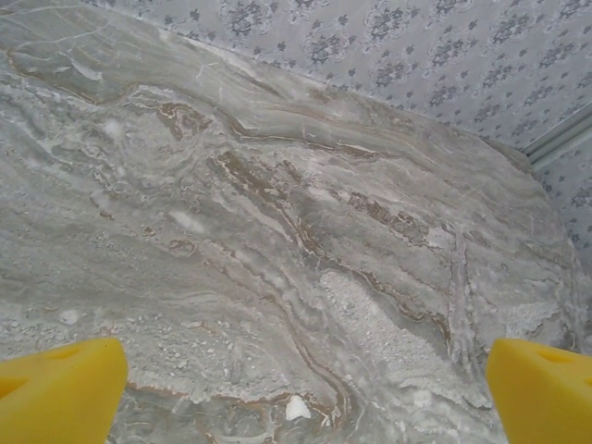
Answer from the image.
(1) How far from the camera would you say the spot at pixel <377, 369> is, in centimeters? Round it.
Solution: Depth: 33 cm.
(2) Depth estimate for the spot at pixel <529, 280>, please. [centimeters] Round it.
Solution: About 52 cm.
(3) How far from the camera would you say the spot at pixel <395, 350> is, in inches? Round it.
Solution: I'd say 14 in.
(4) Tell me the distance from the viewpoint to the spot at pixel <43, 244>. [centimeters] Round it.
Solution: It's roughly 26 cm from the lens.
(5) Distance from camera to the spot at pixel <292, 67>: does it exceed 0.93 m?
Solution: No
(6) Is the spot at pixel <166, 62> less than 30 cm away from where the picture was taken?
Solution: No
